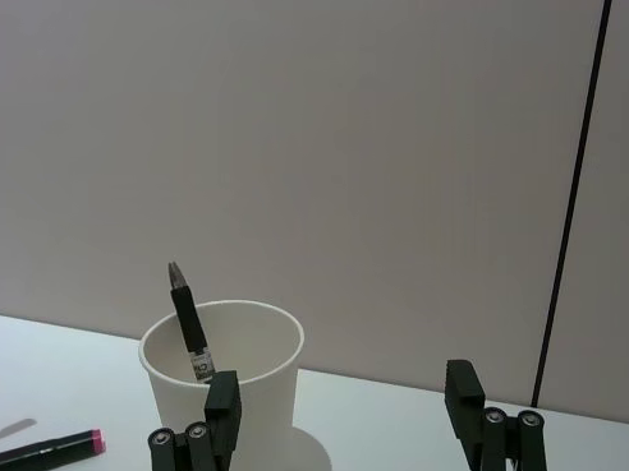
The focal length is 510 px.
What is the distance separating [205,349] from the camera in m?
0.305

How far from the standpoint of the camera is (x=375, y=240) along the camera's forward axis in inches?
15.33

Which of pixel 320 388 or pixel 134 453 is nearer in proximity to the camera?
pixel 134 453

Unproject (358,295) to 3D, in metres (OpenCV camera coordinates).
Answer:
(0.036, 0.049, 0.410)

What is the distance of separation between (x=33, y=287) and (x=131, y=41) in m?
0.273

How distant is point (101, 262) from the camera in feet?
1.561

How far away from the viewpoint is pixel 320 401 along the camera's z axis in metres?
0.403

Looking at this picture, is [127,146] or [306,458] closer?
[306,458]

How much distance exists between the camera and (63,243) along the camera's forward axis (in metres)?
0.481

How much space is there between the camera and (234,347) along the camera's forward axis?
33.1cm

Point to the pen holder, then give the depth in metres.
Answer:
(261,409), 0.228 metres

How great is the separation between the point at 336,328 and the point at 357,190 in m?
0.124

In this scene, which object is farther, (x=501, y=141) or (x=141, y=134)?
(x=141, y=134)

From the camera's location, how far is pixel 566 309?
0.363m

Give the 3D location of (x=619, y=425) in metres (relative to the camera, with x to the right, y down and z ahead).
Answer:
(0.236, 0.148, 0.378)

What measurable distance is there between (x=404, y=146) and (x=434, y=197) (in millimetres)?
43

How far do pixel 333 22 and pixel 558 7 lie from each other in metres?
0.143

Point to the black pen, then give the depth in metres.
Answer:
(189, 318), 0.300 metres

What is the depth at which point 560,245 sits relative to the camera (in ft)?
1.148
